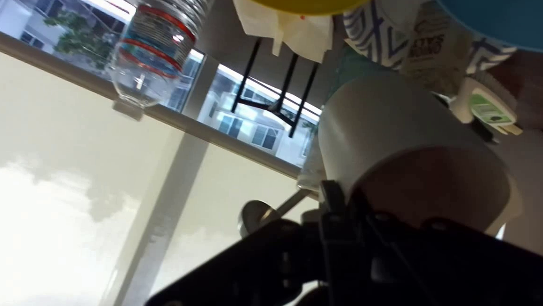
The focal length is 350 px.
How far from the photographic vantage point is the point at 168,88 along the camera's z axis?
35.1 cm

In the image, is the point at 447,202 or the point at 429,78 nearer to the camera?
the point at 447,202

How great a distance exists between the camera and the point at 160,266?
0.970 meters

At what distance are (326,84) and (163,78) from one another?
12.64 inches

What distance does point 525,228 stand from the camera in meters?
1.253

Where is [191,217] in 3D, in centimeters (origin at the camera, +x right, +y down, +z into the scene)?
(-22.9, 18.6, 99.7)

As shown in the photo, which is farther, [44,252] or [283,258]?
[44,252]

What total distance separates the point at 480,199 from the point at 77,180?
943 millimetres

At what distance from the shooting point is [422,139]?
0.464ft

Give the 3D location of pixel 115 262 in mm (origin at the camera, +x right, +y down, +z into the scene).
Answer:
(-417, 293, 932)

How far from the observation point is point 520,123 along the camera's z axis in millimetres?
482

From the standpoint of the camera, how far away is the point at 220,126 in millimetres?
1043

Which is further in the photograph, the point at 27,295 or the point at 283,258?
the point at 27,295

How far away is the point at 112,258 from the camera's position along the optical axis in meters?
0.929

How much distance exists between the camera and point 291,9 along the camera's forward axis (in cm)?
30.7

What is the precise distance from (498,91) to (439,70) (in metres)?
0.154

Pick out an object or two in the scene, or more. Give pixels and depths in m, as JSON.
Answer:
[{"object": "plain white cup", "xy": [385, 122], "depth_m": 0.157}]

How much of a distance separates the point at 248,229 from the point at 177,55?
0.195 m
